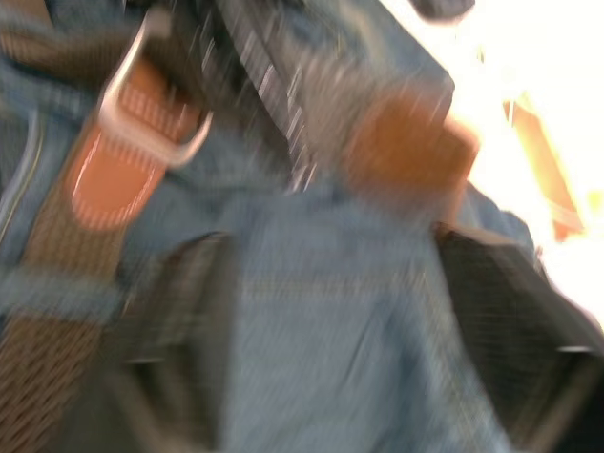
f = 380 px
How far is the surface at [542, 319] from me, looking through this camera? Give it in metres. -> 0.063
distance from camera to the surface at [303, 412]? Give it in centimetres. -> 19.1
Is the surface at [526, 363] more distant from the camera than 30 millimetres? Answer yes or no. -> yes
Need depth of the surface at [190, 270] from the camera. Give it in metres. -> 0.073
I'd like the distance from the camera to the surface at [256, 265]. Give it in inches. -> 8.1
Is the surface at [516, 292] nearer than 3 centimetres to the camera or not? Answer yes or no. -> no
